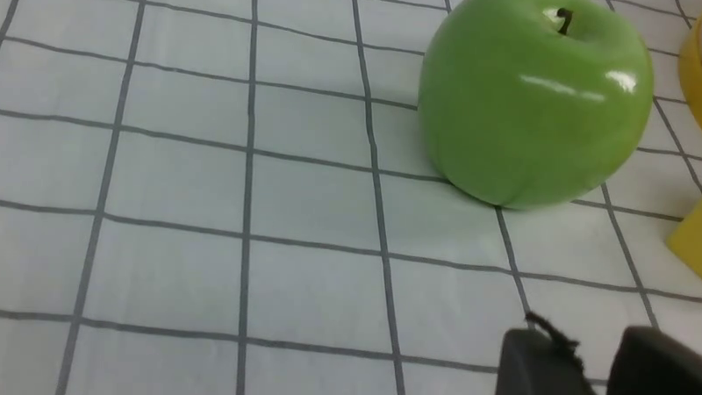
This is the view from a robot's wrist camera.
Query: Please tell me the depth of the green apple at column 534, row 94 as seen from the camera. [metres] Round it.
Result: approximately 0.26 m
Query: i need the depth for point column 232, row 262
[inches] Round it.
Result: approximately 10 in
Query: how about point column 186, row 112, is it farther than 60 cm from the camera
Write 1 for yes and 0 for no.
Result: 0
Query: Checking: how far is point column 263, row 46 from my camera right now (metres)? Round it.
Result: approximately 0.33 m
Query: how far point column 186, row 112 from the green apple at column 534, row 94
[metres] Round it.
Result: approximately 0.12 m
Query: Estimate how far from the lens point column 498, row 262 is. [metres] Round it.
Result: approximately 0.29 m
